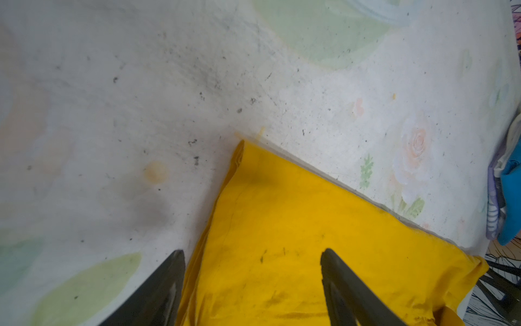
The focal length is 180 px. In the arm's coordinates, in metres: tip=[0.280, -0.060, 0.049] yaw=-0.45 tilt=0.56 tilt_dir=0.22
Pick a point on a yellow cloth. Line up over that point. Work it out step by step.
Yellow cloth: pixel (283, 214)
Spot straight below the gripper: (228, 228)
Gap right in the image ≈ 0.047 m
Gap up in the image ≈ -0.001 m
Image right, in the arm's axes = (cos(yaw), sin(yaw)) = (cos(-0.45), sin(-0.45)) = (0.900, -0.435)
Image up, in the arm's axes = (-sin(yaw), cos(yaw)) = (0.435, 0.900)
Move = gap right × image right + gap up × image up = 0.047 × (0.900, -0.435) + (-0.001) × (0.435, 0.900) = (0.042, -0.021) m
New position = tip + move = (0.280, -0.060) + (0.042, -0.021) = (0.322, -0.081) m
Length of the move = √(0.042² + (-0.021)²) = 0.047 m
Lined up before moving (within 0.02 m)? 0.047 ≥ 0.02, so no
